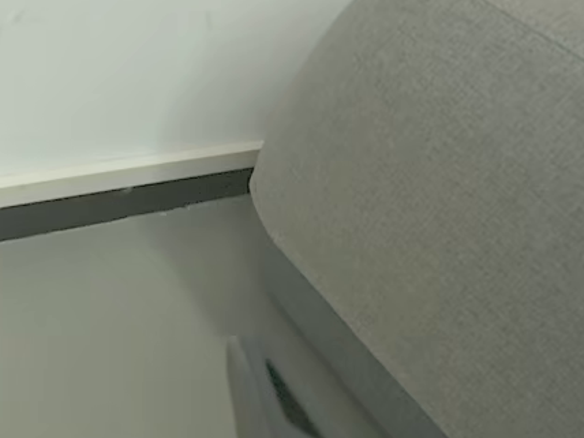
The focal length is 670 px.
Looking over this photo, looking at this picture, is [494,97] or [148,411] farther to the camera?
[148,411]

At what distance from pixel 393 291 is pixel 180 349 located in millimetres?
205

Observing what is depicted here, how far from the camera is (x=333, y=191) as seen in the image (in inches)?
19.75

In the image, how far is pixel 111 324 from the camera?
0.577 m

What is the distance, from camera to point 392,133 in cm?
46.9

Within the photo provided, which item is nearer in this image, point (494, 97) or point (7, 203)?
point (494, 97)

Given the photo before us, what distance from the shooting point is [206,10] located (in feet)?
1.915

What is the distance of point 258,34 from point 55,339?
325mm

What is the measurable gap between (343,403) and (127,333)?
192 millimetres

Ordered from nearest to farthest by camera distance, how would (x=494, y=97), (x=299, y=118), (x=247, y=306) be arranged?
(x=494, y=97)
(x=299, y=118)
(x=247, y=306)

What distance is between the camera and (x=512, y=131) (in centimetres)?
42.5

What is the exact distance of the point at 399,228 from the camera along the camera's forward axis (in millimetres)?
468

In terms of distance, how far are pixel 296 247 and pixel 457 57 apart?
165 mm

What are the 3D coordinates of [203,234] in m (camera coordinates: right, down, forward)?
(-0.089, 0.015, 0.711)

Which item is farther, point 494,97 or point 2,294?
point 2,294

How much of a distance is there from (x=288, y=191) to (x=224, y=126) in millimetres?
179

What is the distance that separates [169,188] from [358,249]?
258 mm

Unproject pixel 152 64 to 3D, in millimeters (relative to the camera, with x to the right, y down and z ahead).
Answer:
(-117, -131, 581)

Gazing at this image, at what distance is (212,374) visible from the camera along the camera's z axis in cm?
57.3

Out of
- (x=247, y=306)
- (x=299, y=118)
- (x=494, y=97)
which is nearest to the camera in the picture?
(x=494, y=97)

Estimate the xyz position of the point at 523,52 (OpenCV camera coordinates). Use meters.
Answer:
(0.123, -0.089, 0.433)

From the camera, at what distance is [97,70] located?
0.549m

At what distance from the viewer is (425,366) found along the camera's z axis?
463 mm
